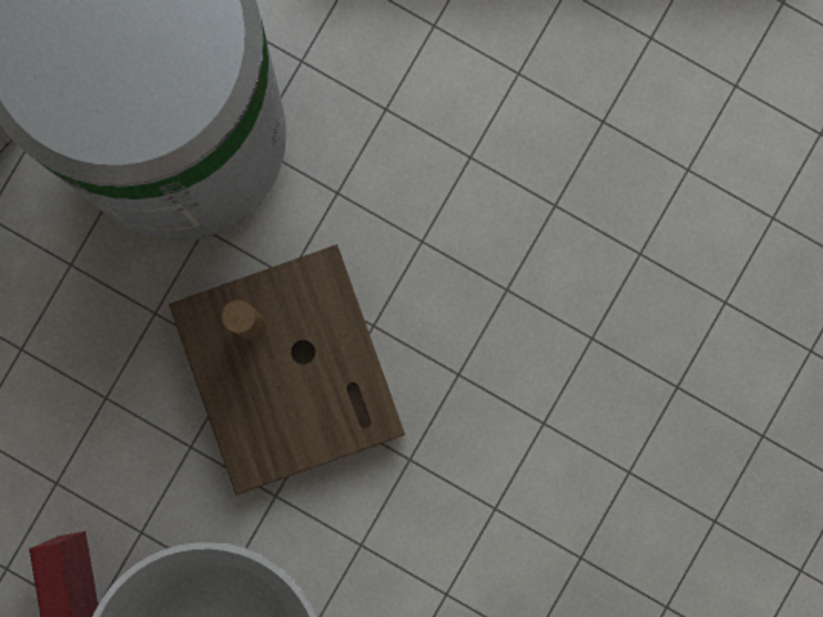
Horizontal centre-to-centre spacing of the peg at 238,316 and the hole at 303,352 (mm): 19
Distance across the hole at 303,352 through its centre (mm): 8
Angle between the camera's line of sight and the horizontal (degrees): 84
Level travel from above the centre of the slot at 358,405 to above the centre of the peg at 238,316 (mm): 45
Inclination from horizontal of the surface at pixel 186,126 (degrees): 0
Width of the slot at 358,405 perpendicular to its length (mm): 4
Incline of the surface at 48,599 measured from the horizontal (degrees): 1
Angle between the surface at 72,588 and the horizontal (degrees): 89
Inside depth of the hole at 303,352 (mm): 8
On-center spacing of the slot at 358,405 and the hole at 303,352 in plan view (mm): 26
